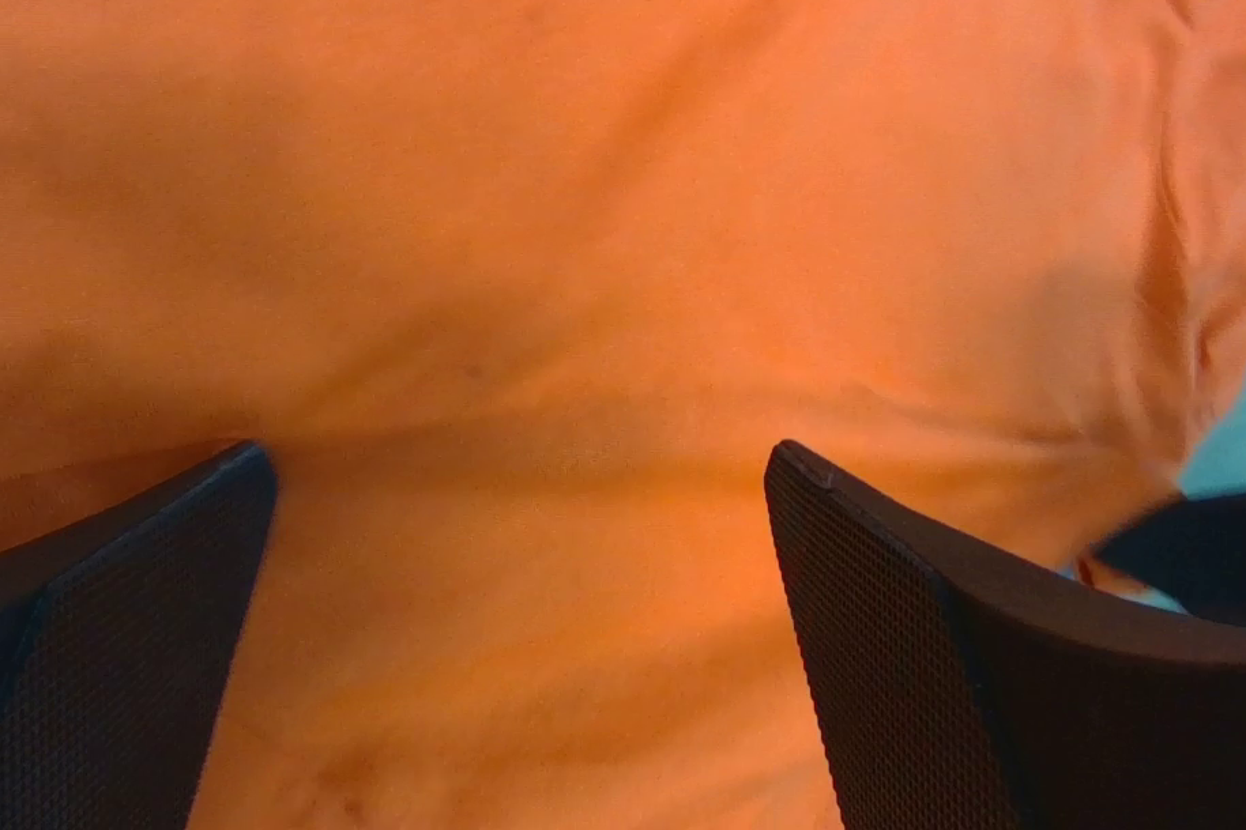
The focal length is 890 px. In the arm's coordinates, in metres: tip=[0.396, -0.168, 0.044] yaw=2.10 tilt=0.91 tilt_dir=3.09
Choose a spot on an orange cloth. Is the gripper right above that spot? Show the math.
Orange cloth: at (511, 178)
Spot straight below the gripper: (428, 429)
Offset right in the image ≈ 0.017 m
Offset up in the image ≈ 0.048 m
Image right, in the arm's axes = (cos(yaw), sin(yaw)) = (cos(2.10), sin(2.10)) = (-0.505, 0.863)
Image up, in the arm's axes = (-sin(yaw), cos(yaw)) = (-0.863, -0.505)
Move = offset right × image right + offset up × image up = 0.017 × (-0.505, 0.863) + 0.048 × (-0.863, -0.505) = (-0.050, -0.010) m
Goal = tip + move = (0.396, -0.168) + (-0.050, -0.010) = (0.346, -0.178) m
Length of the move = √((-0.050)² + (-0.010)²) = 0.051 m
Lined up (within 0.02 m)? 0.051 ≥ 0.02, so no
